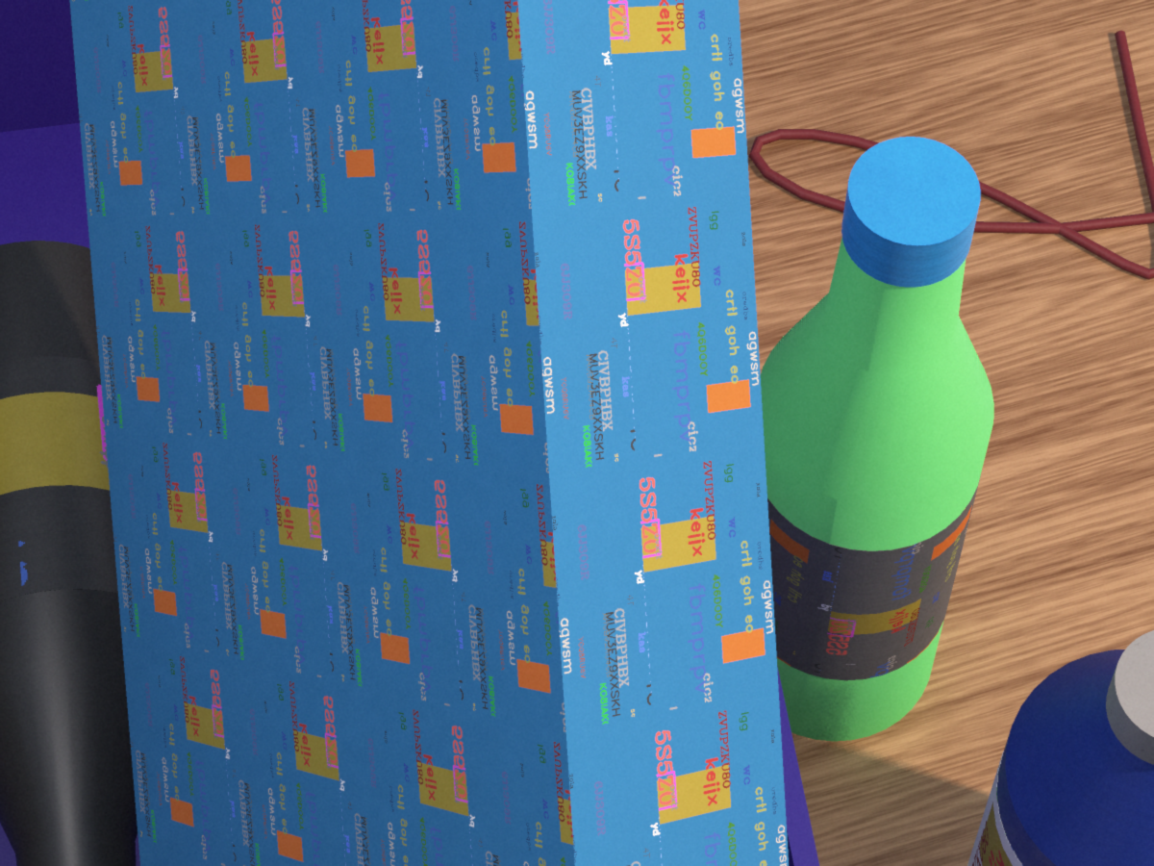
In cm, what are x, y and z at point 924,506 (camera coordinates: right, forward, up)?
(8.7, 75.5, -1.8)

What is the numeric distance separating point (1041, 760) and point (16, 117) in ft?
1.358

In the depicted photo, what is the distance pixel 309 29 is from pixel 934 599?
0.814 feet

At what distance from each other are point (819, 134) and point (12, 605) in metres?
0.312

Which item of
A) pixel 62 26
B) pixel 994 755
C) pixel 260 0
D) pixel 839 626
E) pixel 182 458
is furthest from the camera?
pixel 62 26

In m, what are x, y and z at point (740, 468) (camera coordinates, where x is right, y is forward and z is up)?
(0.035, 0.646, -0.007)

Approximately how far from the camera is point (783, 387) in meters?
0.751

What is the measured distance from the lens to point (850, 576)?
783mm

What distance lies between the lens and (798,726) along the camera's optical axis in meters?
0.866

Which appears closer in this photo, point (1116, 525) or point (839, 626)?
point (839, 626)

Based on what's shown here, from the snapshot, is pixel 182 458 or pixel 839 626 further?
pixel 839 626

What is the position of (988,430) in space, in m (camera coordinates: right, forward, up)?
(0.103, 0.759, 0.001)

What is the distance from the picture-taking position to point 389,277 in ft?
2.157

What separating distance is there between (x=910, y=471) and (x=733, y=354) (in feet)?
0.377

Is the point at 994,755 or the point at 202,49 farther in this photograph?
the point at 994,755

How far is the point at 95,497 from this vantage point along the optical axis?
2.756 ft

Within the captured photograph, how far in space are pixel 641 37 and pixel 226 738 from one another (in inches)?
8.62

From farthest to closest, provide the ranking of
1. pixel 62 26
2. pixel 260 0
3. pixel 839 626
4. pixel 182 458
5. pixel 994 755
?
pixel 62 26 > pixel 994 755 > pixel 839 626 > pixel 182 458 > pixel 260 0

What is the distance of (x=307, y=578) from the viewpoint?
2.301 feet

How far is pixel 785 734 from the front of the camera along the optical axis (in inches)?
29.07

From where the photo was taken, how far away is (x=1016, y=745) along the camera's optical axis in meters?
0.743

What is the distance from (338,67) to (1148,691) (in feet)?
0.767

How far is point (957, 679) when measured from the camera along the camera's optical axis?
88.0 cm
